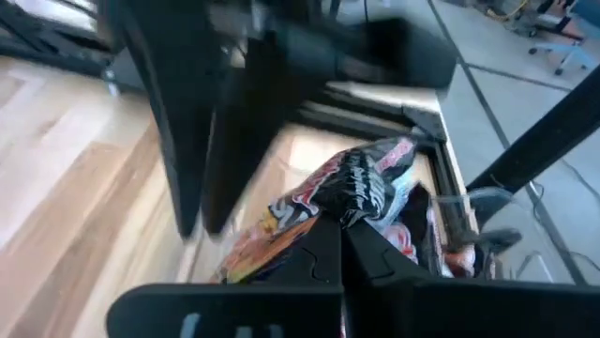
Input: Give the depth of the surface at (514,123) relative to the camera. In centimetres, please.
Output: 214.3 cm
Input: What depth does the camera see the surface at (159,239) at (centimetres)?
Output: 27.2 cm
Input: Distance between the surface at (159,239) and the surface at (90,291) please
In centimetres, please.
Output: 6.2 cm
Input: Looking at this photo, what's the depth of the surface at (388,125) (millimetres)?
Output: 433 mm
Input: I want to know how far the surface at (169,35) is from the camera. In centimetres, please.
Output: 8.5 cm
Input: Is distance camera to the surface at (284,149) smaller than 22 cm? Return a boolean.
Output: false
